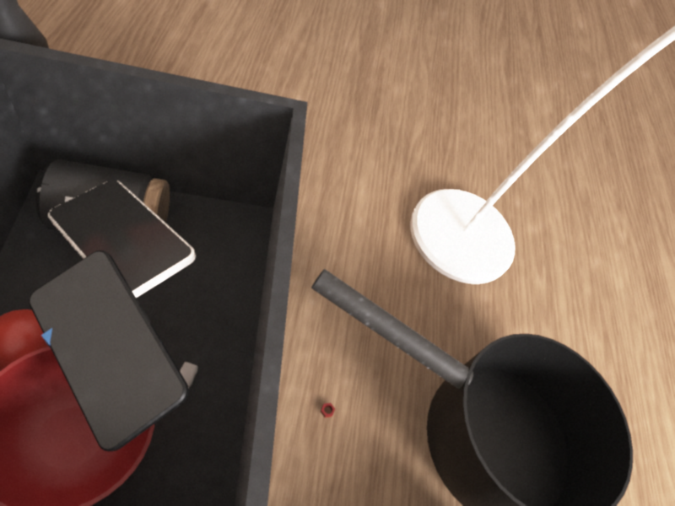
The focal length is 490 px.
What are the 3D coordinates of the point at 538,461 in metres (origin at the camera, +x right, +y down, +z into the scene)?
(0.216, 0.224, 0.527)

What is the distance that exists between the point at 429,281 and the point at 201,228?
28.7cm

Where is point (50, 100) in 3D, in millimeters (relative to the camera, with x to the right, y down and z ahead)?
(-283, -150, 485)

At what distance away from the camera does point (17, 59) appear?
0.445m

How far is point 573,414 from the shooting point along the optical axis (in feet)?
1.751

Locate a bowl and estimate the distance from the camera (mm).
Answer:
(54, 440), 404 mm

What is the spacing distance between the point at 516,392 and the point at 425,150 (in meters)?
0.370

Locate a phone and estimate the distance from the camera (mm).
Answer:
(108, 351), 357 mm

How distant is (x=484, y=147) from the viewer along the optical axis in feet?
2.553

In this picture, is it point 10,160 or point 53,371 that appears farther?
point 10,160

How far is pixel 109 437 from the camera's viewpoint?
13.18 inches

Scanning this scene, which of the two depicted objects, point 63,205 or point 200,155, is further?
point 200,155

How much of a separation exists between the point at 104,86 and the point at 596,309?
64.5cm

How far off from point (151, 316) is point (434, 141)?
0.486 meters

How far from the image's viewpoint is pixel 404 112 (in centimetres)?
77.7

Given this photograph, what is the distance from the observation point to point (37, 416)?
40.8 centimetres

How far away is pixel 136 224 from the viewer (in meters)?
0.446

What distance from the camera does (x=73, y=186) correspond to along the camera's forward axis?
1.605ft

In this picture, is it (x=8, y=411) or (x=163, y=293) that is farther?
(x=163, y=293)

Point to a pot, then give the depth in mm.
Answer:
[513,416], 547 mm
